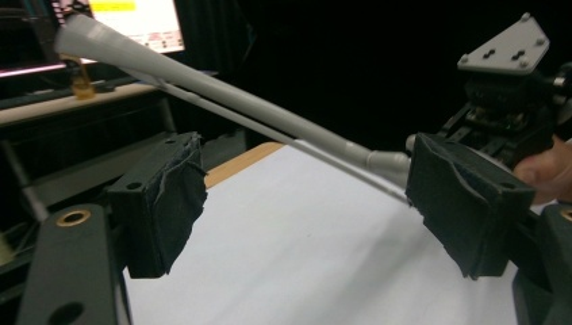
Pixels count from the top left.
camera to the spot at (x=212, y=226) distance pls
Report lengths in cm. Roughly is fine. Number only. 44
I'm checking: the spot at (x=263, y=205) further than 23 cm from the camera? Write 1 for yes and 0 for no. 1
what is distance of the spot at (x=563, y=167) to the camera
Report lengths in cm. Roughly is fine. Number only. 22
